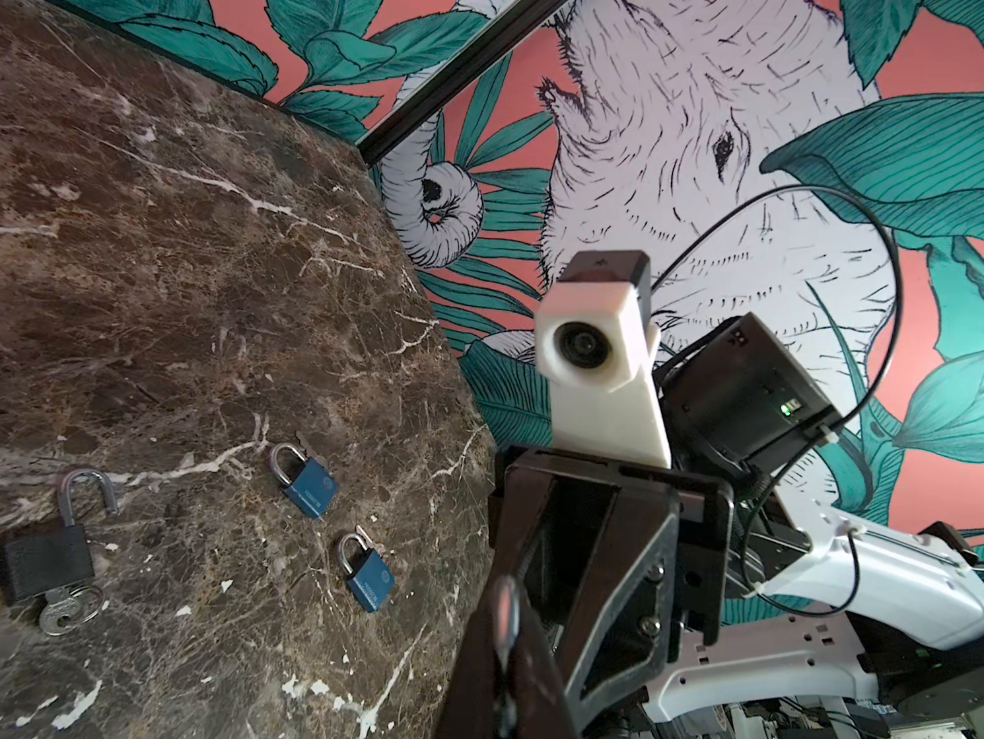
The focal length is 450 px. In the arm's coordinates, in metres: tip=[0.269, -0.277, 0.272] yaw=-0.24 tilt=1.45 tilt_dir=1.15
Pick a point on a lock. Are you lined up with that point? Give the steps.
Lock: at (49, 568)
Where the gripper would land, going straight down: below the picture
Error right in the picture ≈ -0.036 m
Error up in the picture ≈ 0.079 m
Picture right, in the arm's axes = (cos(yaw), sin(yaw)) = (cos(-0.24), sin(-0.24)) = (0.971, -0.238)
Picture up, in the arm's axes = (-sin(yaw), cos(yaw)) = (0.238, 0.971)
Move = error right · picture right + error up · picture up = -0.036 · (0.971, -0.238) + 0.079 · (0.238, 0.971) = (-0.016, 0.085) m
Goal = tip + move = (0.269, -0.277) + (-0.016, 0.085) = (0.253, -0.192) m
Length of the move = √((-0.016)² + 0.085²) = 0.086 m
Lined up (within 0.02 m)? 0.086 ≥ 0.02, so no
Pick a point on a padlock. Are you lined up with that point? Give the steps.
Padlock: at (313, 488)
Where the gripper would land, going straight down: below the picture
Error right in the picture ≈ 0.080 m
Error up in the picture ≈ 0.196 m
Picture right, in the arm's axes = (cos(yaw), sin(yaw)) = (cos(-0.24), sin(-0.24)) = (0.971, -0.238)
Picture up, in the arm's axes = (-sin(yaw), cos(yaw)) = (0.238, 0.971)
Move = error right · picture right + error up · picture up = 0.080 · (0.971, -0.238) + 0.196 · (0.238, 0.971) = (0.124, 0.171) m
Goal = tip + move = (0.269, -0.277) + (0.124, 0.171) = (0.393, -0.106) m
Length of the move = √(0.124² + 0.171²) = 0.211 m
Lined up (within 0.02 m)? 0.211 ≥ 0.02, so no
